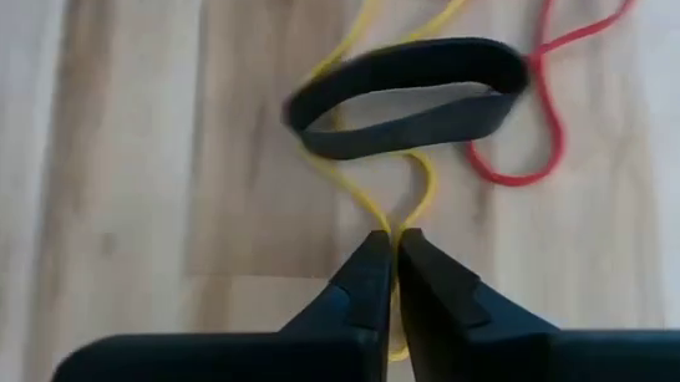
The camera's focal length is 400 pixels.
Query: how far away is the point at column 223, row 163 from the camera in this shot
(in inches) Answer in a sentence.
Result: From the viewpoint of this photo, the point at column 223, row 163 is 4.7 inches away.
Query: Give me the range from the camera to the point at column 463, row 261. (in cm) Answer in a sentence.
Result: The camera sees the point at column 463, row 261 at a depth of 11.0 centimeters.
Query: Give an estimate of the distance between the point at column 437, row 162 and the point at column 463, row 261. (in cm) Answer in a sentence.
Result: Going straight from the point at column 437, row 162 to the point at column 463, row 261 covers 2.8 centimeters.
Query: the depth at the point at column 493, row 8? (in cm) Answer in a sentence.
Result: In camera coordinates, the point at column 493, row 8 has a depth of 11.5 centimeters.
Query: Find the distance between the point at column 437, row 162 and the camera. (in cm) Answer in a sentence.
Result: The point at column 437, row 162 has a depth from the camera of 11.3 centimeters.
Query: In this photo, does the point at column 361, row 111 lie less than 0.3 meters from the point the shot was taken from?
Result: Yes.
